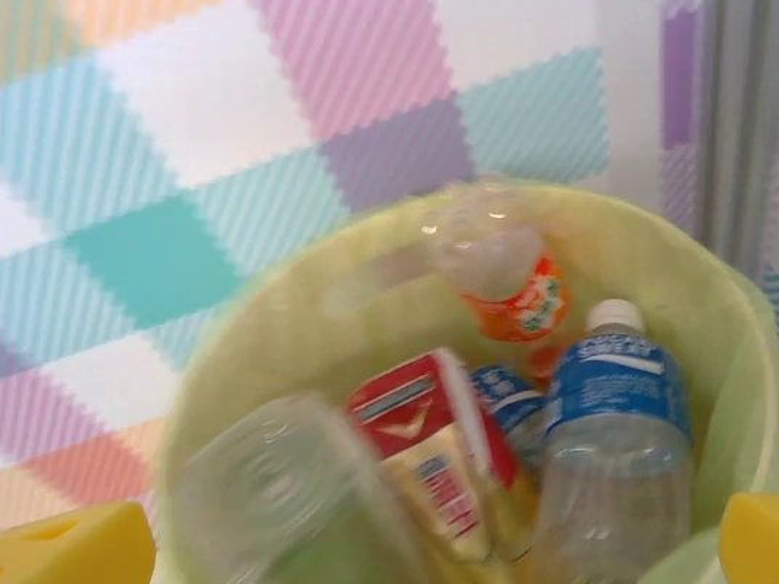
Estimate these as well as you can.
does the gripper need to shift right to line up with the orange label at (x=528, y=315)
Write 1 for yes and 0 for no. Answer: 1
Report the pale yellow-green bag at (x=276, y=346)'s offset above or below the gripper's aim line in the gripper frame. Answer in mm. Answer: 95mm down.
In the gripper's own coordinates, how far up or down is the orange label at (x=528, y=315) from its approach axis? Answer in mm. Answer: 70mm down.
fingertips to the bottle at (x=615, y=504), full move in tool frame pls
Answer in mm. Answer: 78mm right, 103mm down and 109mm forward.
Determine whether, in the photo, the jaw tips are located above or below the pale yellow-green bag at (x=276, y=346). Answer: Below.
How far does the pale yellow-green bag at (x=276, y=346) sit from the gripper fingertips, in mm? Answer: 261mm.
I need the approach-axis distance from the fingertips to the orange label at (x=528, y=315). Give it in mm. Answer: 216mm.
